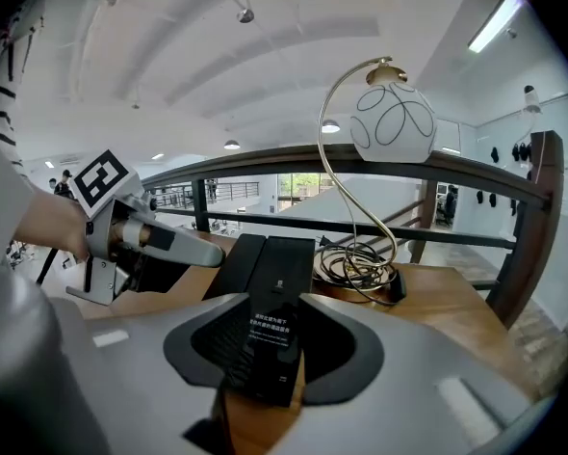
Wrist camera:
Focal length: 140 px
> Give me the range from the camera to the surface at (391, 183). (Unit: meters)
1.616 meters.
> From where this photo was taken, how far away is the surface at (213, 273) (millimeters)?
312 millimeters.
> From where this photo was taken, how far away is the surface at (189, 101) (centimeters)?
322.5 centimeters.
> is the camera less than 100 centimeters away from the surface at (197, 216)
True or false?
True.
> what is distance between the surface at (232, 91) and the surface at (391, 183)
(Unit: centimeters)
483.6 centimeters.
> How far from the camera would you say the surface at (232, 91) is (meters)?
3.222 meters.
